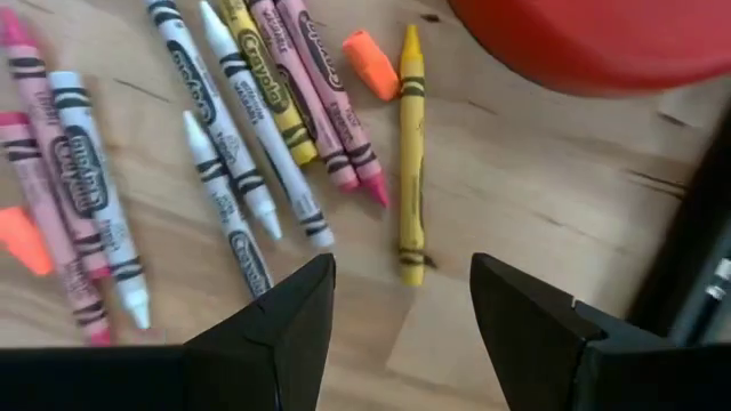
Could you estimate the x, y, z coordinates of the orange stub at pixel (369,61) relative to the camera? I'd like them in cm, and the axes are x right, y down, z forward.
=> (-0.1, -4.9, 12.5)
